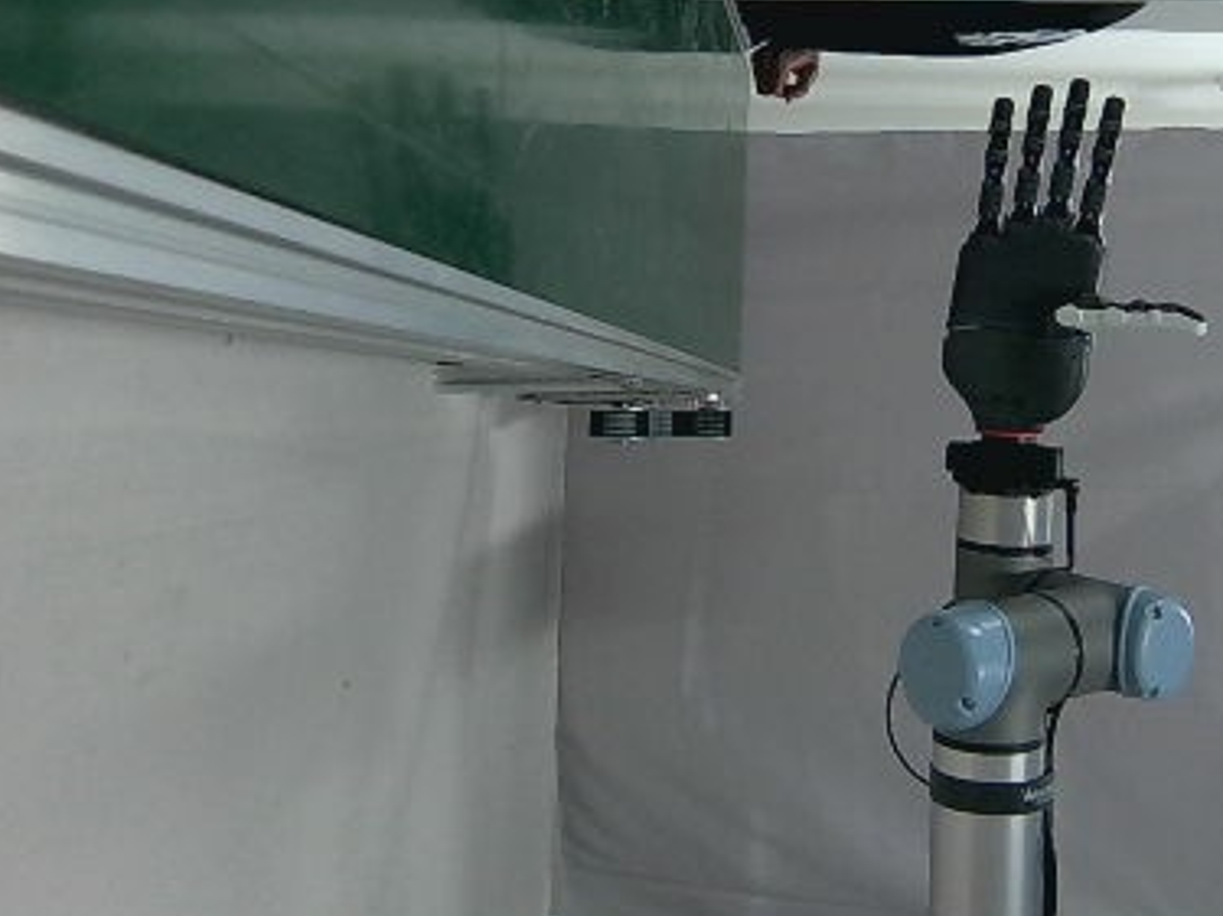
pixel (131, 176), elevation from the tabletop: 0 mm
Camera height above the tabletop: 111 mm
